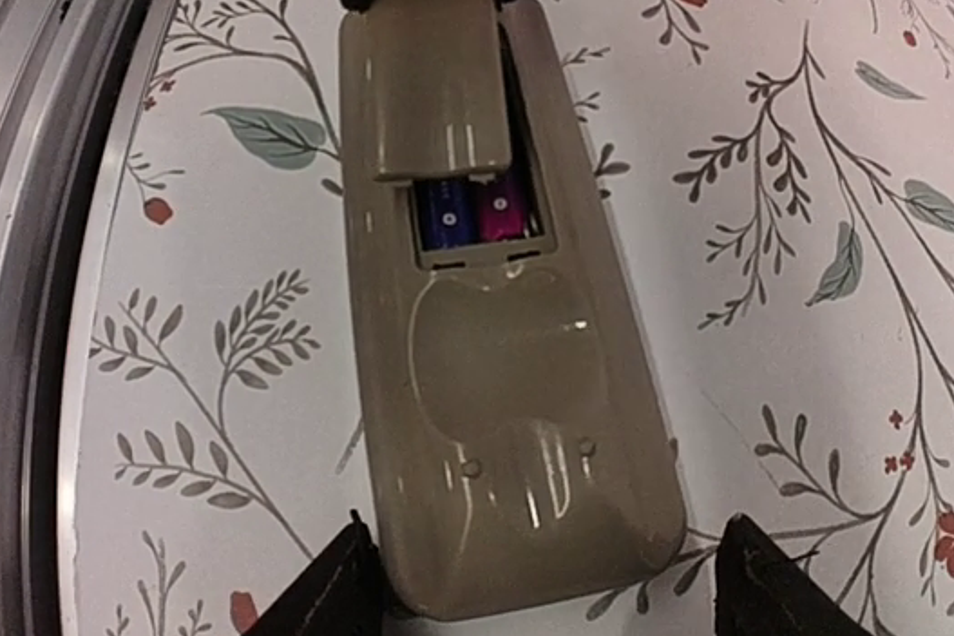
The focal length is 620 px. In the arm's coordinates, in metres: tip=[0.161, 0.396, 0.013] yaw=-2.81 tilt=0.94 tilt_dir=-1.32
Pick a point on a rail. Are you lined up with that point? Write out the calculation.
Rail: at (31, 77)
Going straight down, the gripper lands at: (548, 550)
Offset right in the picture ≈ -0.152 m
Offset up in the picture ≈ 0.111 m
Picture right, in the arm's axes = (cos(yaw), sin(yaw)) = (cos(-2.81), sin(-2.81)) = (-0.946, -0.326)
Picture up, in the arm's axes = (-sin(yaw), cos(yaw)) = (0.326, -0.946)
Move = offset right × picture right + offset up × picture up = -0.152 × (-0.946, -0.326) + 0.111 × (0.326, -0.946) = (0.180, -0.055) m
Goal = tip + move = (0.161, 0.396) + (0.180, -0.055) = (0.341, 0.341) m
Distance to move = √(0.180² + (-0.055)²) = 0.188 m
Lined up (within 0.02 m)? 0.188 ≥ 0.02, so no
